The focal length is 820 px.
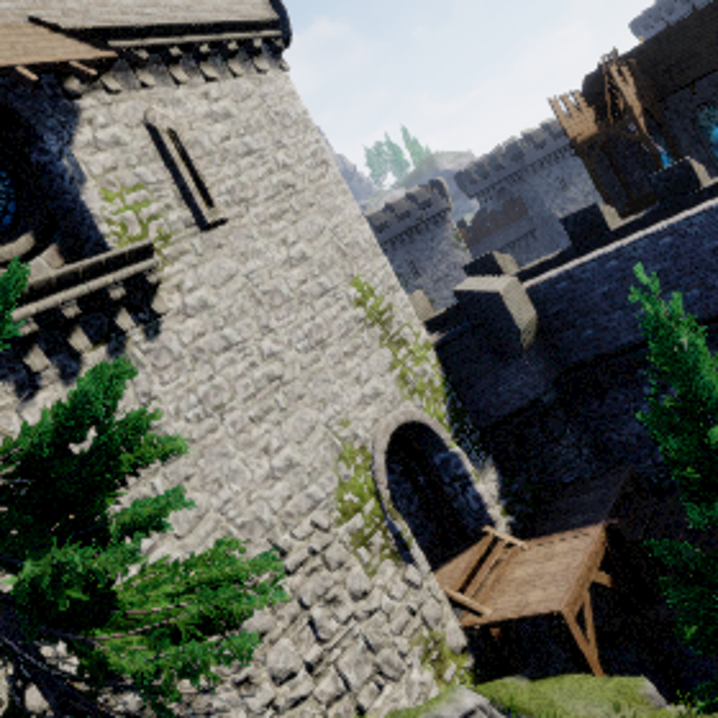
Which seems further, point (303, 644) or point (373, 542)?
point (373, 542)

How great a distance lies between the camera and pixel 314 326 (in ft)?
59.5

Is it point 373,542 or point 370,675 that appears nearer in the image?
point 370,675

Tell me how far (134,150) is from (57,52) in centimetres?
251

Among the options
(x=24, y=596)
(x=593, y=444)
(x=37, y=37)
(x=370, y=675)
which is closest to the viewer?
(x=24, y=596)

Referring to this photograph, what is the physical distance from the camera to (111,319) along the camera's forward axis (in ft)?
45.9

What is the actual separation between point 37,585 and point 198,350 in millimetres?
8171

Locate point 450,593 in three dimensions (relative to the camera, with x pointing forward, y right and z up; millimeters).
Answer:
(18362, 1932, -4931)

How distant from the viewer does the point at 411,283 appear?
73122 mm

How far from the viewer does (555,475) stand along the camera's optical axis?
903 inches

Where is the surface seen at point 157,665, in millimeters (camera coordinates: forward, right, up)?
(7197, -1707, -2530)

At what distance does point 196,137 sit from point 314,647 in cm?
1038

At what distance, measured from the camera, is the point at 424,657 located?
16.6 m

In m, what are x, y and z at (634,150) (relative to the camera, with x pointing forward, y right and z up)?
(44.36, 15.09, 11.67)

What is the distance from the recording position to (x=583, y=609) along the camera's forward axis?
17339mm

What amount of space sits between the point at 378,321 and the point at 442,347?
8.35 feet

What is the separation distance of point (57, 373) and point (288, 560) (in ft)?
17.4

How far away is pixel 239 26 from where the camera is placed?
19051 mm

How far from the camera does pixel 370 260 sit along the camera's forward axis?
20.6 metres

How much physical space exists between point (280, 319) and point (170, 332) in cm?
298

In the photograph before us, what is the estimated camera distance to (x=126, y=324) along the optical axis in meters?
14.1

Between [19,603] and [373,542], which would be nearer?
[19,603]

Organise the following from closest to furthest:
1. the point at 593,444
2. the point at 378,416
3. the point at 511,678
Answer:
1. the point at 511,678
2. the point at 378,416
3. the point at 593,444
